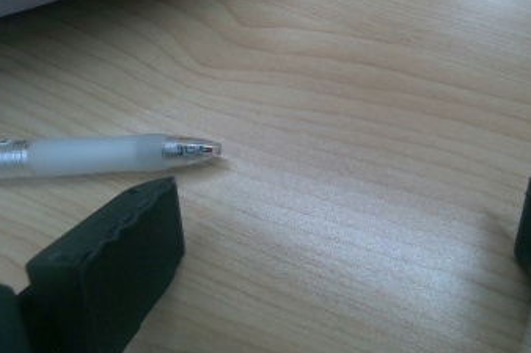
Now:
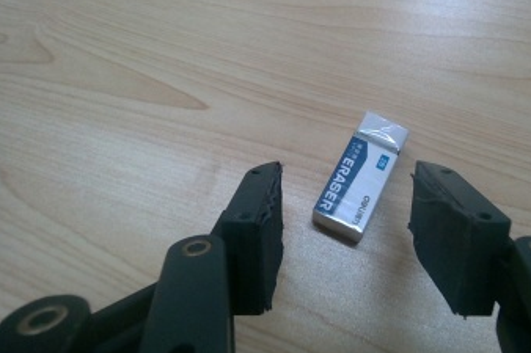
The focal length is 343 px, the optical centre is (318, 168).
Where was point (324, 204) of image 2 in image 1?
out of view
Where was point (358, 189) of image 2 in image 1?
out of view
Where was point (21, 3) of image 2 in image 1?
out of view
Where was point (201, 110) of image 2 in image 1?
out of view
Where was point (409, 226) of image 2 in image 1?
on the gripper
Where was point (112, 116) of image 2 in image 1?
out of view
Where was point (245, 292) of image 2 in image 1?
on the gripper
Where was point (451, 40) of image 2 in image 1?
out of view
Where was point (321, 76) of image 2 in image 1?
out of view
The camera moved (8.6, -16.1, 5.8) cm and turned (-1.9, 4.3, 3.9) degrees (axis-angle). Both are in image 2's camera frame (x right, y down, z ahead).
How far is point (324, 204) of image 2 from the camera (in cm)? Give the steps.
Same point in image 1: out of view, so can't triangulate
Depth ≈ 10.9 cm
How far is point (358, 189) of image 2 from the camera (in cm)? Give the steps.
Same point in image 1: out of view, so can't triangulate
Depth ≈ 11.1 cm
